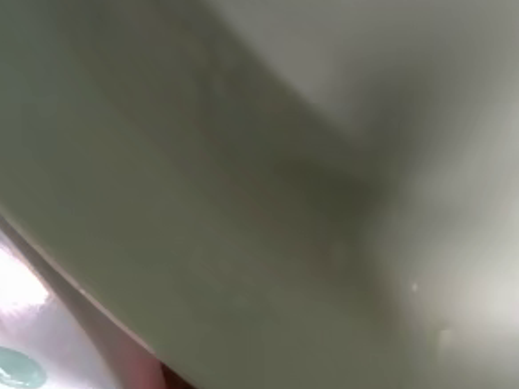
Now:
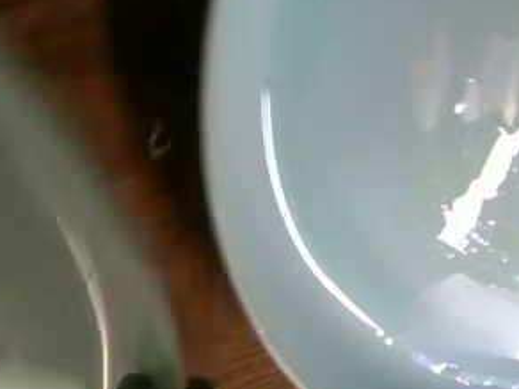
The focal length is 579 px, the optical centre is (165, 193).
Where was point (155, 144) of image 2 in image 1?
moved
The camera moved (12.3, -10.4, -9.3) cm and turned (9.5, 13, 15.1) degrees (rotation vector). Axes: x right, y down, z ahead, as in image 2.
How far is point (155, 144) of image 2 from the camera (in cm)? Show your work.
Match in image 1: it moved, so can't triangulate
Estimated depth ≈ 10.7 cm
